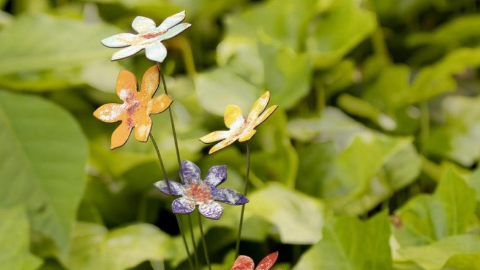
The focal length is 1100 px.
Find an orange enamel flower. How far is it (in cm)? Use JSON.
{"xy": [134, 106], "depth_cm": 68.9}
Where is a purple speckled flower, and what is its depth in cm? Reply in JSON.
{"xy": [201, 190], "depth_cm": 69.8}
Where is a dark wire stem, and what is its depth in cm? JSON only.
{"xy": [183, 236], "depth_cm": 71.8}
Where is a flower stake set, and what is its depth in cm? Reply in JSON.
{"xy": [202, 200], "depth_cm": 69.5}
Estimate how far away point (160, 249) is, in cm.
95.6
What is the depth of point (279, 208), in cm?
95.4
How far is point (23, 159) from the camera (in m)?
1.032
